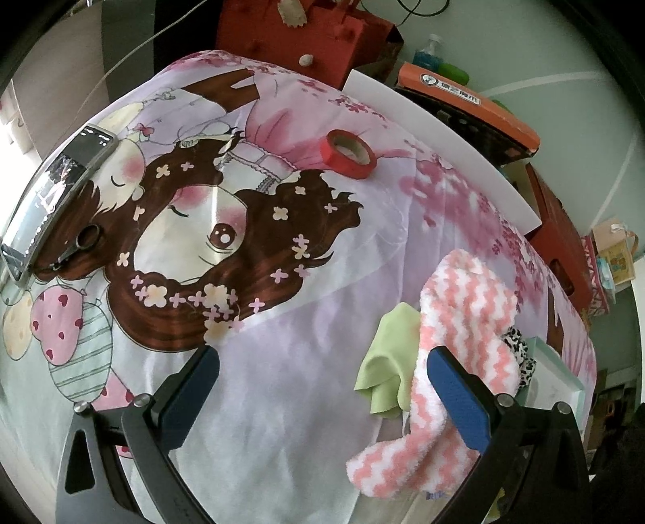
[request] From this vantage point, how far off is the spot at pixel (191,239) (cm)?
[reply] 15.0 cm
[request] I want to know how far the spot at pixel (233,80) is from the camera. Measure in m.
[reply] 0.222 m
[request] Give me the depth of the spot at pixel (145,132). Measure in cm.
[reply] 15.4 cm
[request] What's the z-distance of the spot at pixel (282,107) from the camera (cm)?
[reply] 22.8 cm
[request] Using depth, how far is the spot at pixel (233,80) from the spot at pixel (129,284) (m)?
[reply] 0.269 m
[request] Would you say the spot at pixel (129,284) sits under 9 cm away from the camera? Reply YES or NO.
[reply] NO
